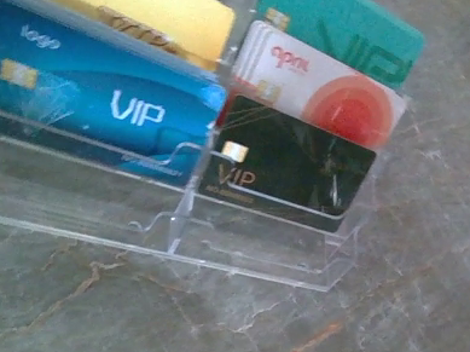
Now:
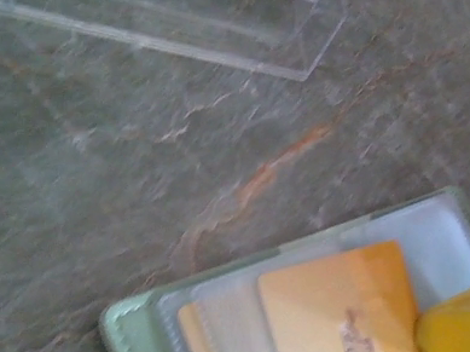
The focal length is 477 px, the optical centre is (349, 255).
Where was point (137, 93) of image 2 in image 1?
[227, 302]
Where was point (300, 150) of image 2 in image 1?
[319, 339]
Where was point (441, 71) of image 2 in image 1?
[421, 282]
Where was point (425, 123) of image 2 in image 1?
[406, 320]
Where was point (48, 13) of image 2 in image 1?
[188, 256]
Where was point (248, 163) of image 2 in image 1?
[286, 347]
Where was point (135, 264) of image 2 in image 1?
out of view
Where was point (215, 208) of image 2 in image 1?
out of view
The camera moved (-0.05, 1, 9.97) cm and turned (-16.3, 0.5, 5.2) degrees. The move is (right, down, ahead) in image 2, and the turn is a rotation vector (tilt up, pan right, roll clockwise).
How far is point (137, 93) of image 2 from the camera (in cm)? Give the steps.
In image 1: (227, 302)
Lens distortion: small
Without the rotation = (227, 302) rotated by (16.3, -0.5, -5.2) degrees = (220, 177)
Parallax in y = 177 - 93 = 84 px
Pixels from centre = 177 - 255 = -78 px
Depth = (focal length · move down - pixels from centre · move ahead) / parallax = (477 · 1 - (-78) · 9.97) / 84 = (477 - (-777.66)) / 84 = 1254.66 / 84 = 14.9 cm
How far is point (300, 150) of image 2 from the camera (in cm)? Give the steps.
In image 1: (319, 339)
Lens distortion: small
Without the rotation = (319, 339) rotated by (16.3, -0.5, -5.2) degrees = (317, 205)
Parallax in y = 205 - 150 = 55 px
Pixels from centre = 205 - 255 = -50 px
Depth = (focal length · move down - pixels from centre · move ahead) / parallax = (477 · 1 - (-50) · 9.97) / 55 = (477 - (-498.5)) / 55 = 975.5 / 55 = 17.7 cm
